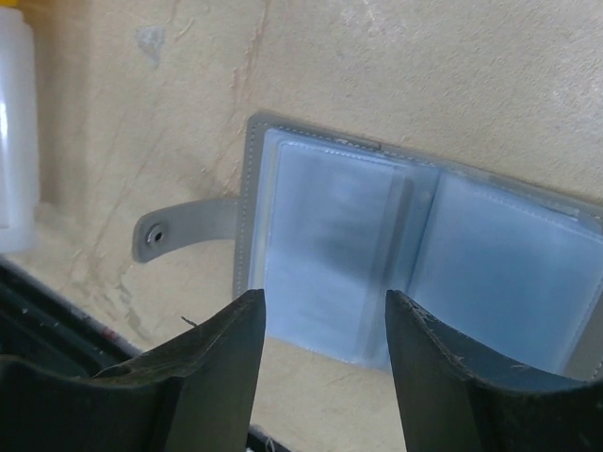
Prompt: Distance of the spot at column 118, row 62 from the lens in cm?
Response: That's 20.0 cm.

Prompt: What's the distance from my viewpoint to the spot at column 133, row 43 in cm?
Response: I'd estimate 19.3 cm.

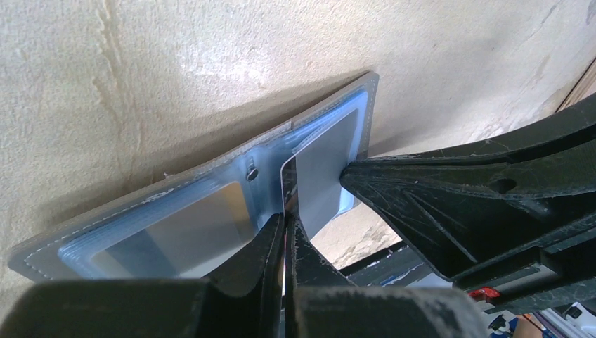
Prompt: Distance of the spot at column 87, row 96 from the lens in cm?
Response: That's 9.1 cm.

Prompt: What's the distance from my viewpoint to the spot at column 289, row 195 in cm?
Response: I'd estimate 14.8 cm.

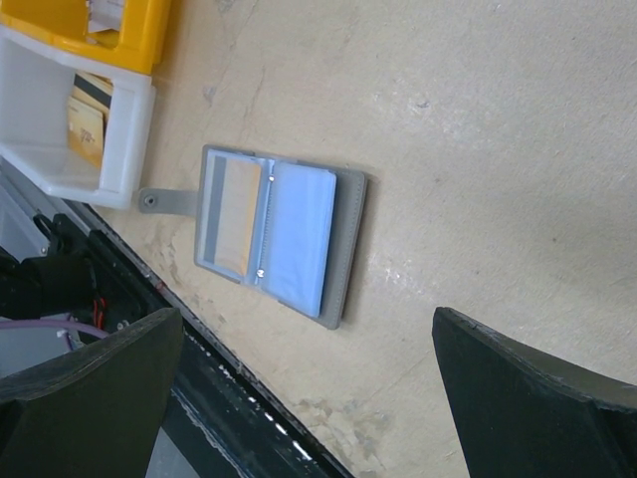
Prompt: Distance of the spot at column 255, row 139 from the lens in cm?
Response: That's 32.9 cm.

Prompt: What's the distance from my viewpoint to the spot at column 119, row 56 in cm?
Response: I'd estimate 34.4 cm.

